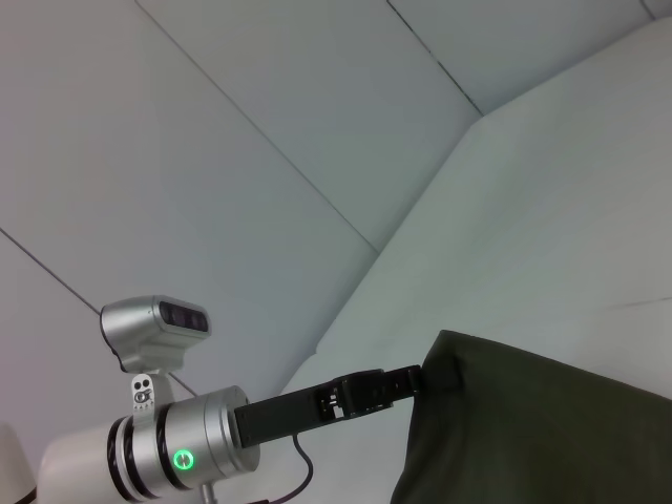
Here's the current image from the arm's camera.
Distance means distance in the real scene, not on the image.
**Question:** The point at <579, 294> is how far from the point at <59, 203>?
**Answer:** 26.1 inches

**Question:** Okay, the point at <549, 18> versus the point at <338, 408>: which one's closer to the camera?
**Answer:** the point at <338, 408>

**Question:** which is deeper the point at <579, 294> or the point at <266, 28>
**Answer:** the point at <266, 28>

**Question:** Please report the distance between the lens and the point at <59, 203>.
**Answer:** 33.8 inches

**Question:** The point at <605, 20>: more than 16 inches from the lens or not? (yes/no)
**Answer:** yes

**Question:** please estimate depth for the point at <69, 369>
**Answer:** 33.0 inches

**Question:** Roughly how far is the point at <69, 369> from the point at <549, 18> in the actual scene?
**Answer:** 34.4 inches

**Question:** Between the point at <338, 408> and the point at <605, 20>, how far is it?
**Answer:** 31.3 inches

